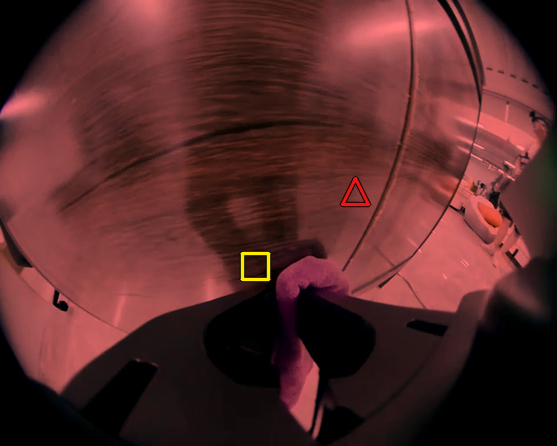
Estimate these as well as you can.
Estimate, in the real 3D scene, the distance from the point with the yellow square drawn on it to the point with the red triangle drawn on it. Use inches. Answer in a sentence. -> A straight line from the point with the yellow square drawn on it to the point with the red triangle drawn on it would be 2.9in long.
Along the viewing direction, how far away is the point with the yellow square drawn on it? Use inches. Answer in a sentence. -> The z-distance from the camera to the point with the yellow square drawn on it is 3.1in.
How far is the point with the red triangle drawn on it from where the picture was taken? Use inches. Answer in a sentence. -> The point with the red triangle drawn on it lies at roughly 2.6in from the camera.
